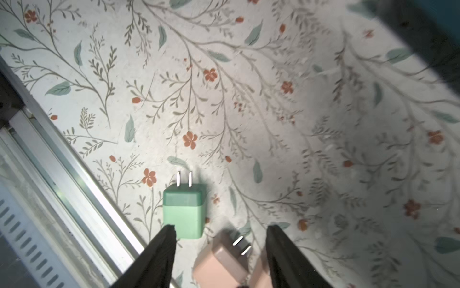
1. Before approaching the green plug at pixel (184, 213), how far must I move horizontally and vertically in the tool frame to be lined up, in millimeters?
left: 40 / down: 43
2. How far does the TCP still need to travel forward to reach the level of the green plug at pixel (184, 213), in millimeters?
51
